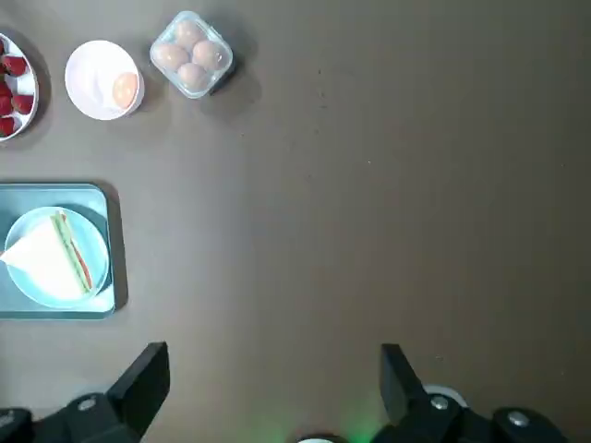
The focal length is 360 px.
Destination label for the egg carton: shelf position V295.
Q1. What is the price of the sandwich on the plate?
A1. The photo cannot show its price.

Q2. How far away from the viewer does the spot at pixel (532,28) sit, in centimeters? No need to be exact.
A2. Approximately 56 centimeters.

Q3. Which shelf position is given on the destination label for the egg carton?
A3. V295

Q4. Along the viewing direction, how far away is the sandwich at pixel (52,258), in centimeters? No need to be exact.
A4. Approximately 59 centimeters.

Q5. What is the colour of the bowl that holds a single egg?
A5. White

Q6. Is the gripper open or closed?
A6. The gripper is open.

